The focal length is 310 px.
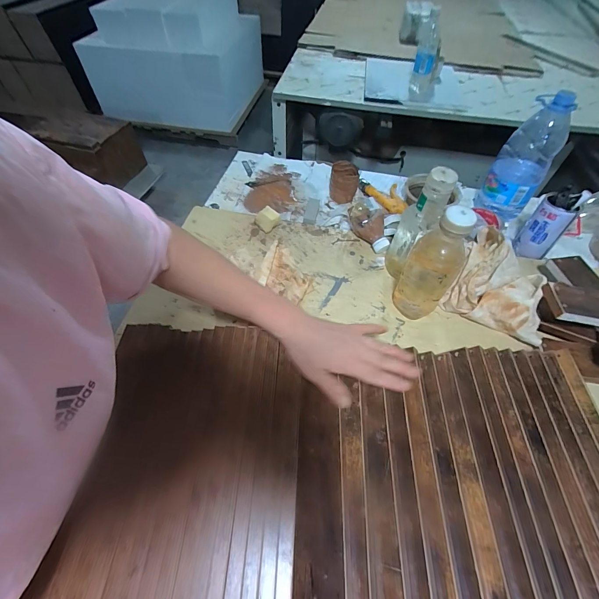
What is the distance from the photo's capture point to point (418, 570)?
12.49 inches

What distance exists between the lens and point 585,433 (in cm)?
39.4

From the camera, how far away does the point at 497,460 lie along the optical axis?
37.6 centimetres

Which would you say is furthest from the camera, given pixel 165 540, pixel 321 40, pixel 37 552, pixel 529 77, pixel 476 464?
pixel 321 40

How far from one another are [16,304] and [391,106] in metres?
1.166

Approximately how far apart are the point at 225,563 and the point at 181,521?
0.197 feet

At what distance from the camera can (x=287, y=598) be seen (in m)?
0.288

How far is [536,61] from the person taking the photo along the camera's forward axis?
48.86 inches

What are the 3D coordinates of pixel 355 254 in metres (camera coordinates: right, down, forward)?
(0.113, -0.092, 0.629)

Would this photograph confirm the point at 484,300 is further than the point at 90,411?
Yes

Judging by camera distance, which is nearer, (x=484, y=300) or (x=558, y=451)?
(x=558, y=451)

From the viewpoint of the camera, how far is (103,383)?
28.5 centimetres

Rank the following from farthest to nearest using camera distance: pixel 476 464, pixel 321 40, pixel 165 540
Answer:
1. pixel 321 40
2. pixel 476 464
3. pixel 165 540

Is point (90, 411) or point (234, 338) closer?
point (90, 411)

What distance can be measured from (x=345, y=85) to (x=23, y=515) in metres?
1.354

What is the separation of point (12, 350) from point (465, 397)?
477 millimetres

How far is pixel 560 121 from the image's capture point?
0.570 meters

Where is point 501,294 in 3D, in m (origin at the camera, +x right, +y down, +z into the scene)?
(0.327, -0.007, 0.502)

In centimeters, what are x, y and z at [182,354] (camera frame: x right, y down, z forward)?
(-16.2, 7.5, 42.8)

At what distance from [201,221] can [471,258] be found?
54.3cm

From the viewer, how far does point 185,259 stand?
1.200ft

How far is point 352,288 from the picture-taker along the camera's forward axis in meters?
0.581

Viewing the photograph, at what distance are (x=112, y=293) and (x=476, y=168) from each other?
69.97 inches
